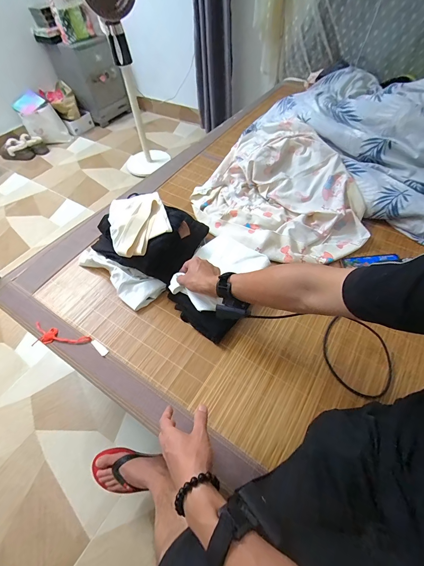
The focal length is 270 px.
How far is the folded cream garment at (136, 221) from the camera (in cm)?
69.2
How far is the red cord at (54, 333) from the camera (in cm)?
65.4
